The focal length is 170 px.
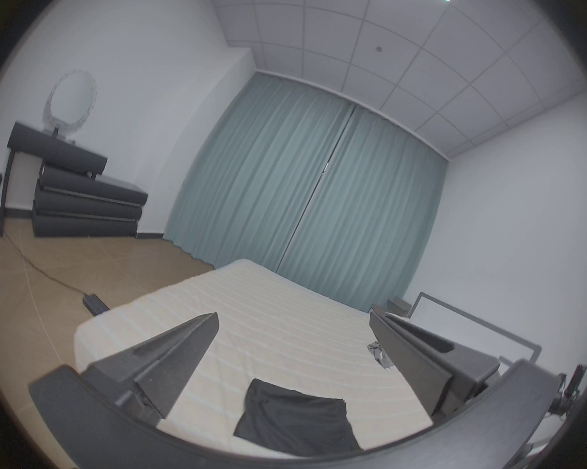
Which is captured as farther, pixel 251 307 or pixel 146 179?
pixel 146 179

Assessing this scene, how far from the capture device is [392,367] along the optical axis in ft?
2.166

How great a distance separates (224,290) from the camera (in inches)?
32.61

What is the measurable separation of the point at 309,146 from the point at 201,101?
4.773 ft

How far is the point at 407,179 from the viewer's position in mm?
1882

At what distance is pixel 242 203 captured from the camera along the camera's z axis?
6.286 feet

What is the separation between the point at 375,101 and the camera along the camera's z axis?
5.616ft

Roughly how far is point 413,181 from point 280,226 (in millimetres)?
1884

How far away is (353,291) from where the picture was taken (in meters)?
1.904

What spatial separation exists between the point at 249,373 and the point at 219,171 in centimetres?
212.6

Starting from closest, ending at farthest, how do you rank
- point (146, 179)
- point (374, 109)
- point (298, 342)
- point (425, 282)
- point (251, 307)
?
point (298, 342) → point (251, 307) → point (146, 179) → point (425, 282) → point (374, 109)

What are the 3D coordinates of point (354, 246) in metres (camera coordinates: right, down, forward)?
(0.728, 0.138, 1.900)

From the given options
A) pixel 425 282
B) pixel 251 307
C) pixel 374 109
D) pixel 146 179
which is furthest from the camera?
pixel 374 109

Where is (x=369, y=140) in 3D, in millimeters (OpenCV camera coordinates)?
(999, -1241, 1892)

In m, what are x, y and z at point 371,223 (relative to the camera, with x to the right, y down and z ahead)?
(0.942, -0.138, 1.894)

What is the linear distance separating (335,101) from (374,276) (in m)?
2.416

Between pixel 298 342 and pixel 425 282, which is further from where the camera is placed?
pixel 425 282

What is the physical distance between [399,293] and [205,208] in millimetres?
2764

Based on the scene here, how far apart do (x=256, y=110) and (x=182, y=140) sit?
3.513 feet

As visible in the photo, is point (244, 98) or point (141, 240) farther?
point (244, 98)

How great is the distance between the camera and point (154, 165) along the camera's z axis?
147.1 centimetres

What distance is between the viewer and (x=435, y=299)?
133.4 centimetres

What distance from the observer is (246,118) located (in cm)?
193.5
